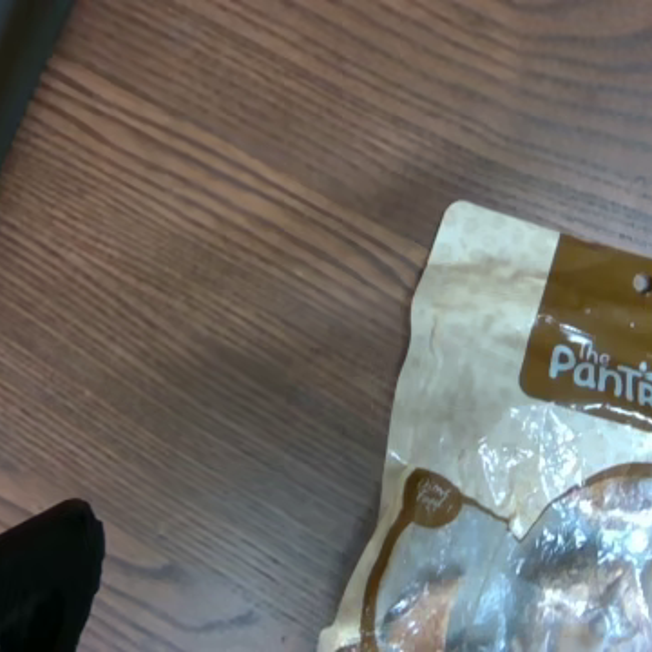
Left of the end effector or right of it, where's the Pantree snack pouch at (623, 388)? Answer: right
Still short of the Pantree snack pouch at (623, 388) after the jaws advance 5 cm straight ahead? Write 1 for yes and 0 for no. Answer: 1
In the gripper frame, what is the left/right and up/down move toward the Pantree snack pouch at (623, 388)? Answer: right: 7.6 cm / down: 3.4 cm
